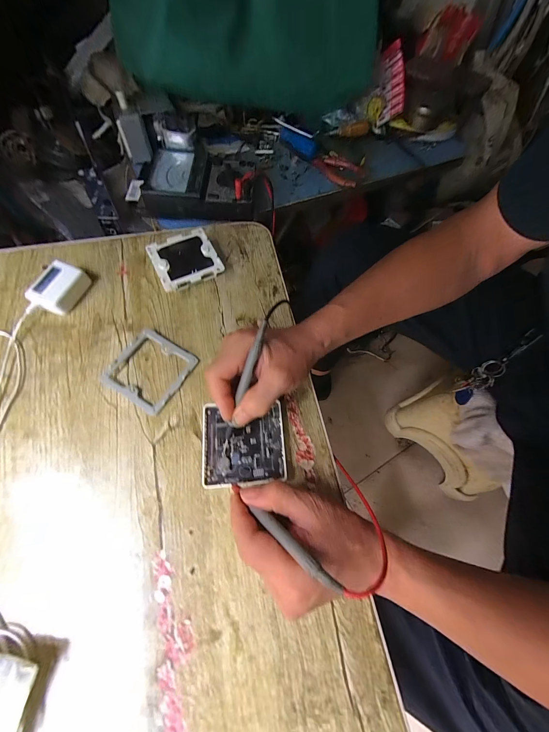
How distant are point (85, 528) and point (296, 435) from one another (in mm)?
233

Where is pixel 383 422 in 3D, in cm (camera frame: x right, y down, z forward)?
(32.9, 17.1, 82.6)

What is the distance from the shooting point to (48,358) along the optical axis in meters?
0.338

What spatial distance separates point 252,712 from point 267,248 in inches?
19.95

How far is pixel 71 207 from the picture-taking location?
2.106 ft

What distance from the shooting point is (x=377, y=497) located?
2.376ft

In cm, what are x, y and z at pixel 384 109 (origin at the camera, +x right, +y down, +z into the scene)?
(22.3, -52.0, 55.7)

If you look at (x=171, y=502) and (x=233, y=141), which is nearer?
(x=171, y=502)

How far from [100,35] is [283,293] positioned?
53.5 cm

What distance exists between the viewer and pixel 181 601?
0.254 metres

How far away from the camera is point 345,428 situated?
0.805m

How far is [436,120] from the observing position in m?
0.557

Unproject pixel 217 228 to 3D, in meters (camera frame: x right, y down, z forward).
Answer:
(-0.088, -0.214, 0.427)

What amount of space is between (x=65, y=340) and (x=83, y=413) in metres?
0.103

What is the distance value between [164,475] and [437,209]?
1.032 meters

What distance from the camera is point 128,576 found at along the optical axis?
26.1 centimetres

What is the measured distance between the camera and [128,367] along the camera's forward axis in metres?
0.336

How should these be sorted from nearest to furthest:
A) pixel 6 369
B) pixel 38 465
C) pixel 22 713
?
pixel 22 713 < pixel 38 465 < pixel 6 369

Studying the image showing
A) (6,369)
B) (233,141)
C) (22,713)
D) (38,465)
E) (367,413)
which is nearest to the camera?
(22,713)

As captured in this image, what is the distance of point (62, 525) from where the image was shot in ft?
0.903

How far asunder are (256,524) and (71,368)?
28.6cm

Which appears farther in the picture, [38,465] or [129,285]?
[129,285]

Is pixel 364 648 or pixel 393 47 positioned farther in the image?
pixel 393 47
